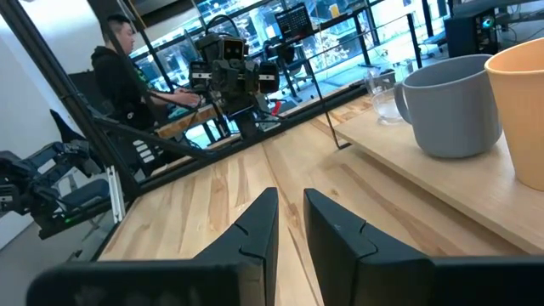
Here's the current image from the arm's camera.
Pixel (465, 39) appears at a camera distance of 2835 millimeters.
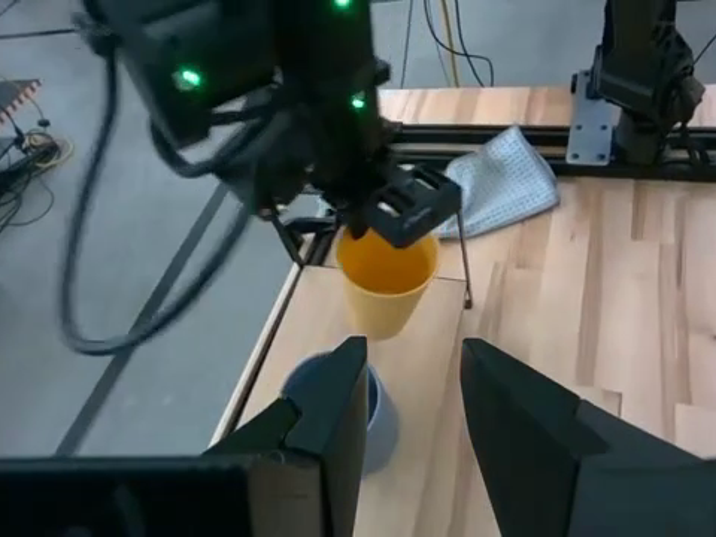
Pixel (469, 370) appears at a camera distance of 98 millimeters.
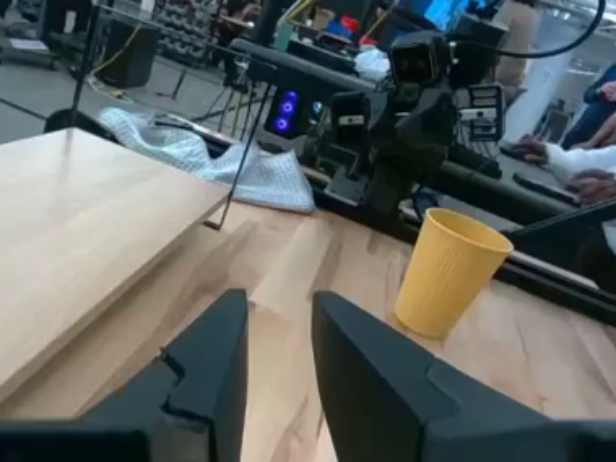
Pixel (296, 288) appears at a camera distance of 408 millimeters.
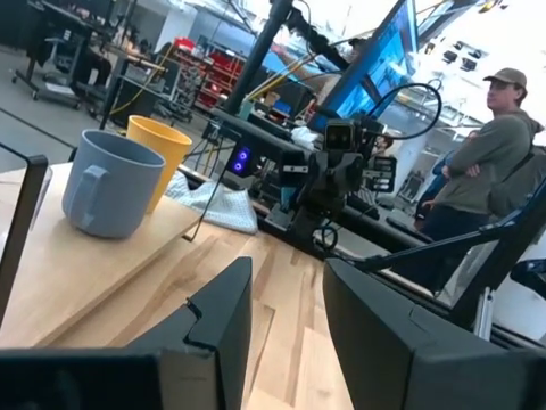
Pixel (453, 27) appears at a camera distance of 3973 millimeters.
